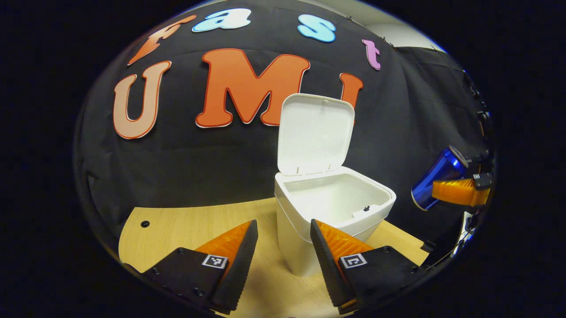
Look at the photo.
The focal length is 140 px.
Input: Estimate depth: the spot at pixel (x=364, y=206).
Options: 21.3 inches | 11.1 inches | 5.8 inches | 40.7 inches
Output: 11.1 inches
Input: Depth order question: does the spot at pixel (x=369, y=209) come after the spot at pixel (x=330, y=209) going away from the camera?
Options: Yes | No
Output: No
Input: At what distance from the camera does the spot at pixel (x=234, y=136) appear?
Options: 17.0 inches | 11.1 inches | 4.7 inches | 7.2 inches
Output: 17.0 inches
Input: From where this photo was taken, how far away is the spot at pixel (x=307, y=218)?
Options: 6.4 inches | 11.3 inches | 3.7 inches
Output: 6.4 inches
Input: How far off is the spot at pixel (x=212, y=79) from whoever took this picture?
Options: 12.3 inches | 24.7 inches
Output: 12.3 inches
